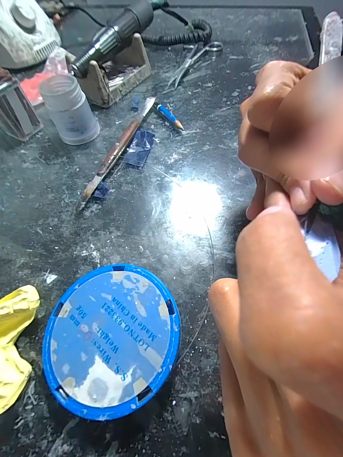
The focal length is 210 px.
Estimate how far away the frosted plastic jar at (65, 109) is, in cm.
21.6
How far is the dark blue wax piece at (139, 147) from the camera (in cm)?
21.8
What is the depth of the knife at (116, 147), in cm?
21.7
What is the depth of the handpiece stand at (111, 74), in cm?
26.8
